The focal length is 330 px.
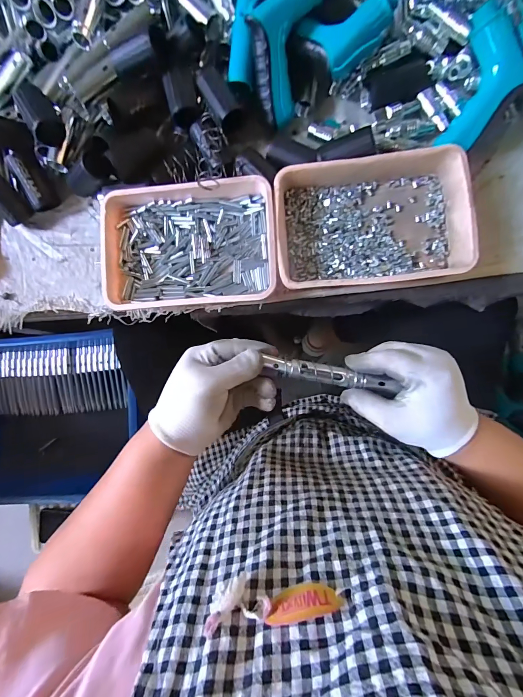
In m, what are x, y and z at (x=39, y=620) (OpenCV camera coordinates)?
(-0.159, 0.195, 0.235)

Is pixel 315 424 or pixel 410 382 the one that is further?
pixel 315 424

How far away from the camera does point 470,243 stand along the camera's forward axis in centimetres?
33.6

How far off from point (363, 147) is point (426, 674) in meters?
0.408

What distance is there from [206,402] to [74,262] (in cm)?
28.8

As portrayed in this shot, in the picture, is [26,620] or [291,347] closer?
[26,620]

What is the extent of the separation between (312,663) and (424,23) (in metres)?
0.558

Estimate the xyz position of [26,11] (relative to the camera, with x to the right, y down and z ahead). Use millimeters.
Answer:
(-268, -385, 375)

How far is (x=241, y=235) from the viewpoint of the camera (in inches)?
15.61

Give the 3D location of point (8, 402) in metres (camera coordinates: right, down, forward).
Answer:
(-0.524, 0.111, 0.679)

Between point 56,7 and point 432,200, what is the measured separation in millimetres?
474

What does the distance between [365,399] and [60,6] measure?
53.9 centimetres

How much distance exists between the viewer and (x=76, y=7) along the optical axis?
36.6 centimetres

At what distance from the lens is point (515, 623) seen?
0.168 m

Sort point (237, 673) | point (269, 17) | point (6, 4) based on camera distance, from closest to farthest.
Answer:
point (237, 673), point (269, 17), point (6, 4)

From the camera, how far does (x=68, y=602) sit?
0.258 metres

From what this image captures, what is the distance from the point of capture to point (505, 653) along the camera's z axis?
0.155 meters

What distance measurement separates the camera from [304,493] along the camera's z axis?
25.7 cm

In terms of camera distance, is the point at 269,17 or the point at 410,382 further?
the point at 269,17

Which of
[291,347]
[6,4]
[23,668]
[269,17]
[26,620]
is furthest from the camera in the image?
[291,347]

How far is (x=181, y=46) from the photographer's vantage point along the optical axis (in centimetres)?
36.0

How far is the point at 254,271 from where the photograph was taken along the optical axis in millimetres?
394

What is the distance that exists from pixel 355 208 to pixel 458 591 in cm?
36.5
